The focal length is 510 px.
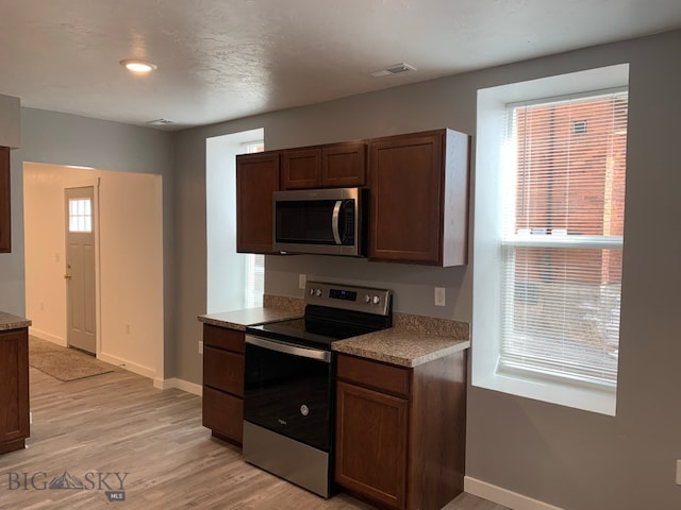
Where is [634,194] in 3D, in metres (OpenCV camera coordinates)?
(1.40, -0.29, 2.43)

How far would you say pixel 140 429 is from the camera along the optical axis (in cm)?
389

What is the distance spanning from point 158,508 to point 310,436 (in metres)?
0.90

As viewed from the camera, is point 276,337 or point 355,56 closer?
point 355,56

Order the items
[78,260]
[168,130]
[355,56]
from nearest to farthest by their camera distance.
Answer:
[355,56] → [168,130] → [78,260]

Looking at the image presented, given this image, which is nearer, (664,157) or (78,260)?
(664,157)

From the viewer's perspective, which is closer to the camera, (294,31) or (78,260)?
(294,31)

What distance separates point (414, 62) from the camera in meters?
2.76

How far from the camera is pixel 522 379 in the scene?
10.0 ft

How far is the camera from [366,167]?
3.04 m

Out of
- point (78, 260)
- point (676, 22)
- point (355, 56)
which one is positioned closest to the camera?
point (676, 22)

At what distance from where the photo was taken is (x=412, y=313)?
3.23 m

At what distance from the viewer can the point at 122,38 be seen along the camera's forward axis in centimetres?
243

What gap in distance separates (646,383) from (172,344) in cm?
399

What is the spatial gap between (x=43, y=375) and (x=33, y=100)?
2.90 metres

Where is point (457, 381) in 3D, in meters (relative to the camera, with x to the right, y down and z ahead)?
(0.66, 0.72, 2.91)

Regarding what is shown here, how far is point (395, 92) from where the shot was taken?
3.27 metres

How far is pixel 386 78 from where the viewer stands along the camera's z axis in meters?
3.05

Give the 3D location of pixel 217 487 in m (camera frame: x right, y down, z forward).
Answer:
(-0.73, 1.39, 3.05)

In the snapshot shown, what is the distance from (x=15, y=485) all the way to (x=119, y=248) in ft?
9.45

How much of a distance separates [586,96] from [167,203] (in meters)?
3.65

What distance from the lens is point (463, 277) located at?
3.01 meters

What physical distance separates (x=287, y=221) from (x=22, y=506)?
219cm
